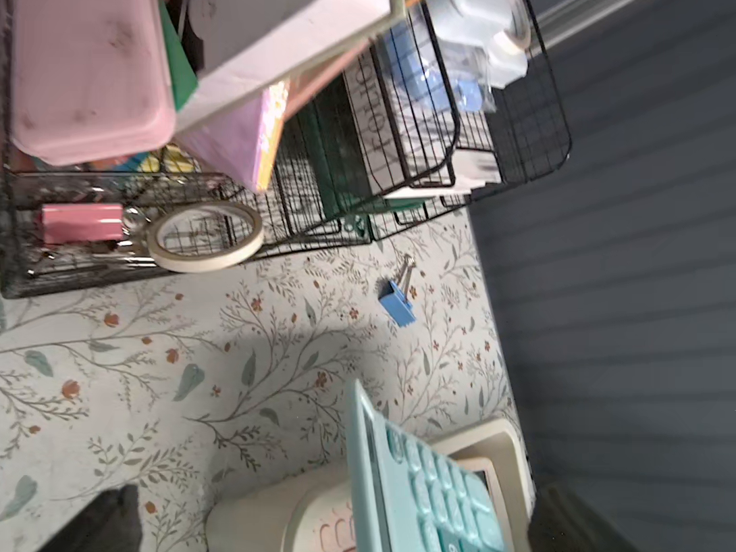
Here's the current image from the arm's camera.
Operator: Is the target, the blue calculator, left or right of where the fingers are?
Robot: right
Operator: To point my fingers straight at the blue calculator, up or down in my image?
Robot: down
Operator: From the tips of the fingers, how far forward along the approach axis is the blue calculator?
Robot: 69 mm
